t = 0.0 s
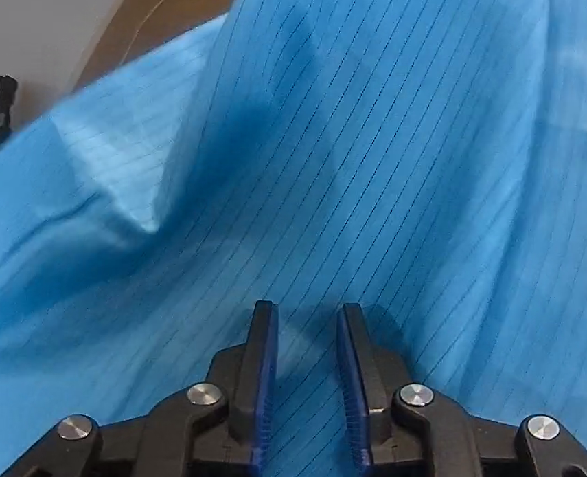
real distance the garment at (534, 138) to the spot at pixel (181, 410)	114mm.
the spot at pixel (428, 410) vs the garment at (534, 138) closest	The spot at pixel (428, 410).
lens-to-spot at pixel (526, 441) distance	65mm.
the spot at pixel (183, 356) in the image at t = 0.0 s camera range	129mm.
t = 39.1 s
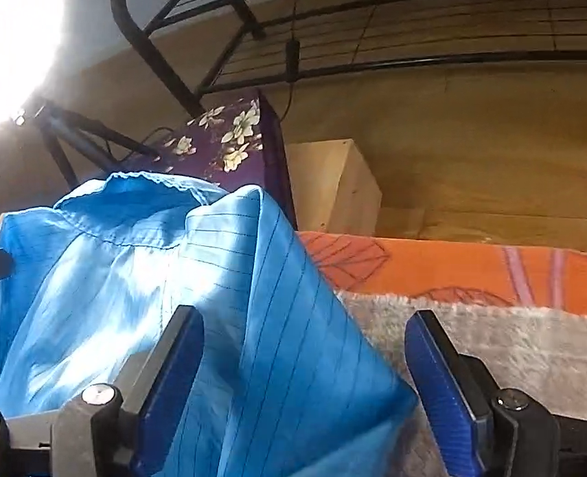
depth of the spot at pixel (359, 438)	101mm.
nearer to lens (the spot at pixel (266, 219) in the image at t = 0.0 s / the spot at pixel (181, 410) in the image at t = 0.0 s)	The spot at pixel (181, 410) in the image at t = 0.0 s.
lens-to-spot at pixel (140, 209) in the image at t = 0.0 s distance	133mm.
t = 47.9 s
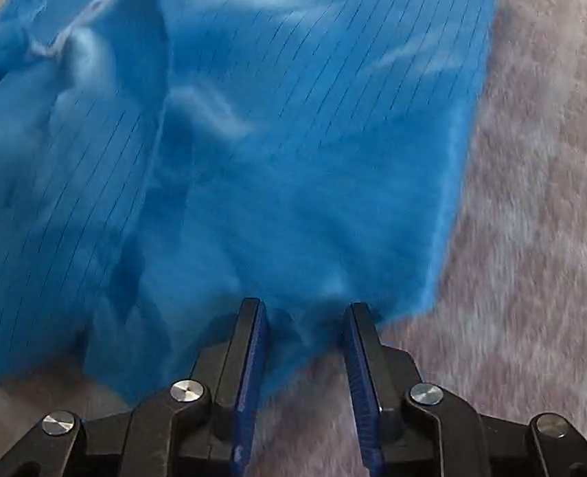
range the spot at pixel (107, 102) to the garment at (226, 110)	45mm.
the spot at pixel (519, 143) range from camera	144mm.
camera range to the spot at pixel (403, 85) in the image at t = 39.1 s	699mm.
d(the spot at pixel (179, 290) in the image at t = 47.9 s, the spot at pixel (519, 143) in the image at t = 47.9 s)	133mm.
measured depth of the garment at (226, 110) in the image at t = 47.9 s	139mm.
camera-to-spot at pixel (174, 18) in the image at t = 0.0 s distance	1277mm.
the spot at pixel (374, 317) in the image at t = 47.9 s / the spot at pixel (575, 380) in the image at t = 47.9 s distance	71mm.
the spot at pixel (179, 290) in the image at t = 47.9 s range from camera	128mm.
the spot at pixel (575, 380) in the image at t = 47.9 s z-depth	109mm.
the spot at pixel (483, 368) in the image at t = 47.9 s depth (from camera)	118mm.
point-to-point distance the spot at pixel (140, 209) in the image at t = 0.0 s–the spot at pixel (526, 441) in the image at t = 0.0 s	124mm.
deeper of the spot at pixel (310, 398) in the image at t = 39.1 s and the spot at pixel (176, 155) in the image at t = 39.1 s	The spot at pixel (176, 155) in the image at t = 39.1 s.
